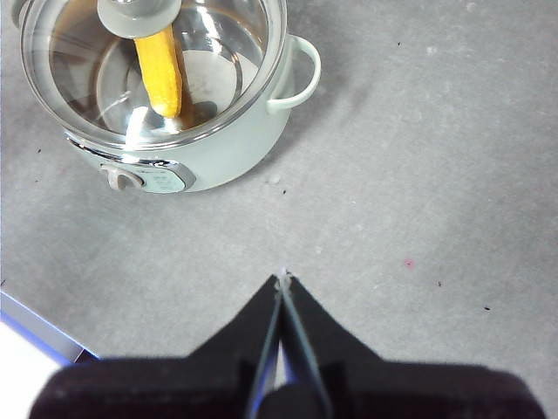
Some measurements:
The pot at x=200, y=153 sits 35 centimetres from the camera.
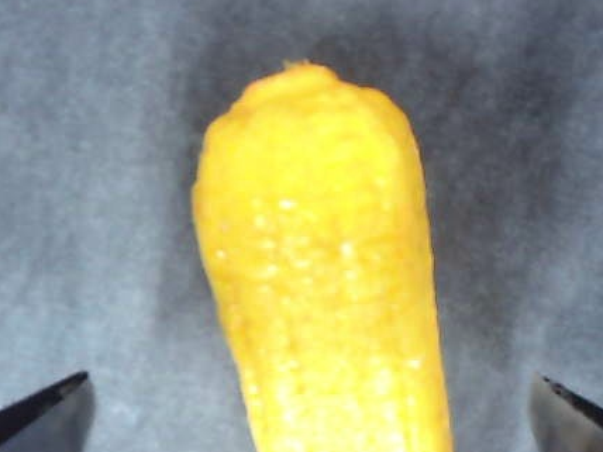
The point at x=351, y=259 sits 10 centimetres from the camera.
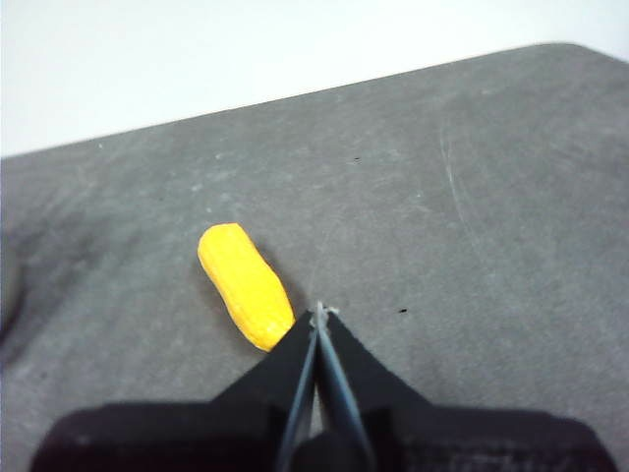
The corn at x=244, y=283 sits 29 centimetres from the camera.
